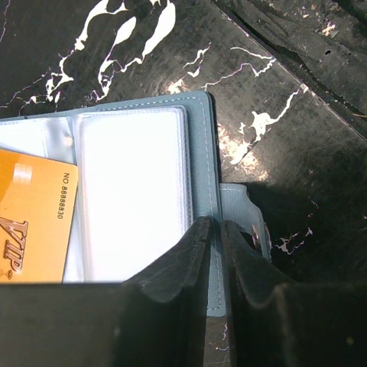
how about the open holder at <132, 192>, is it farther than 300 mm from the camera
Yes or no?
No.
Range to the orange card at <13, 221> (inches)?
7.0 in.
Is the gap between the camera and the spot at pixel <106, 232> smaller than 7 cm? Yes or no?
No.
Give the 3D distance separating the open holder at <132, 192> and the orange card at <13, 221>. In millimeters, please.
68 mm.
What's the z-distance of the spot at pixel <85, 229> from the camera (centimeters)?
17.0 cm.
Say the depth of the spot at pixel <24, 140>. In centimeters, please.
17.6 cm.
